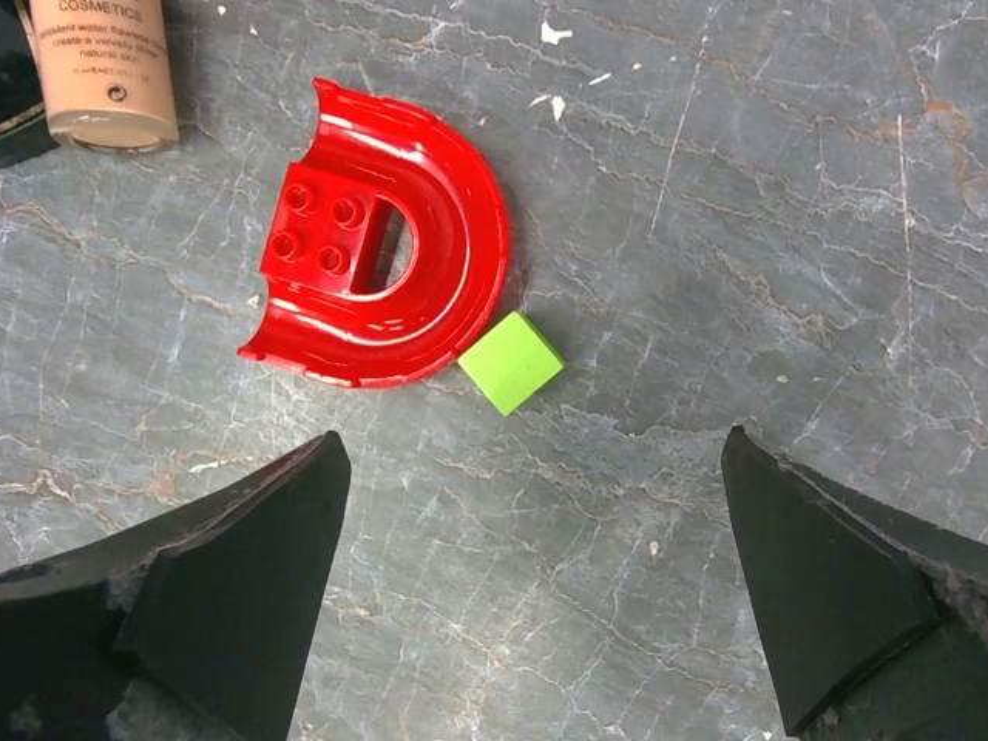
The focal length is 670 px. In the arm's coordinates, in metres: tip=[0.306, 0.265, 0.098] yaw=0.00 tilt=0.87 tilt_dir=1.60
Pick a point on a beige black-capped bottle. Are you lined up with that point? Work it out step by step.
Beige black-capped bottle: pixel (99, 70)
Going straight down, the gripper lands at: (545, 416)
Offset right in the image ≈ -0.138 m
Offset up in the image ≈ 0.110 m
Image right, in the arm's axes = (cos(yaw), sin(yaw)) = (cos(0.00), sin(0.00)) = (1.000, 0.000)
Image up, in the arm's axes = (-sin(yaw), cos(yaw)) = (0.000, 1.000)
Move = offset right · image right + offset up · image up = -0.138 · (1.000, 0.000) + 0.110 · (0.000, 1.000) = (-0.138, 0.110) m
Target = tip + move = (0.306, 0.265) + (-0.138, 0.110) = (0.168, 0.375) m
Distance to move = √((-0.138)² + 0.110²) = 0.176 m
Lined up (within 0.02 m)? 0.176 ≥ 0.02, so no
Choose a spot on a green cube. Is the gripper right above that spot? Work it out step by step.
Green cube: pixel (511, 362)
Going straight down, the gripper lands at: (545, 416)
Offset right in the image ≈ -0.010 m
Offset up in the image ≈ 0.019 m
Image right, in the arm's axes = (cos(yaw), sin(yaw)) = (cos(0.00), sin(0.00)) = (1.000, 0.000)
Image up, in the arm's axes = (-sin(yaw), cos(yaw)) = (0.000, 1.000)
Move = offset right · image right + offset up · image up = -0.010 · (1.000, 0.000) + 0.019 · (0.000, 1.000) = (-0.010, 0.019) m
Target = tip + move = (0.306, 0.265) + (-0.010, 0.019) = (0.296, 0.284) m
Distance to move = √((-0.010)² + 0.019²) = 0.021 m
Lined up (within 0.02 m)? 0.021 ≥ 0.02, so no
